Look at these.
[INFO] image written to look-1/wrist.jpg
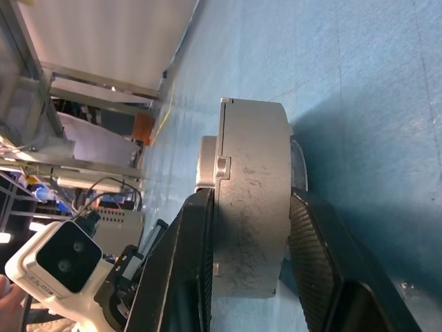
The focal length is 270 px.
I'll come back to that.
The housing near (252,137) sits 10 centimeters from the camera.
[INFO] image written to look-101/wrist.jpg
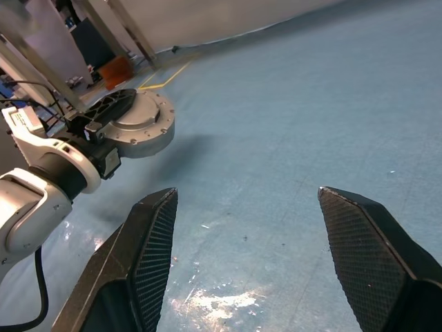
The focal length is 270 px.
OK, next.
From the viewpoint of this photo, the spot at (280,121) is 32 centimeters away.
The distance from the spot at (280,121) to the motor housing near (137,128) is 16 centimeters.
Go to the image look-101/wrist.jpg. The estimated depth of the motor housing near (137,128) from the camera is 30 centimeters.
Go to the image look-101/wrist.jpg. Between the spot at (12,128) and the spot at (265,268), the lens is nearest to the spot at (265,268).
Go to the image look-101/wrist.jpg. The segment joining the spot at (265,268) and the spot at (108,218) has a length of 24 centimeters.
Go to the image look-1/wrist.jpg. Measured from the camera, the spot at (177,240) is 7 centimeters away.
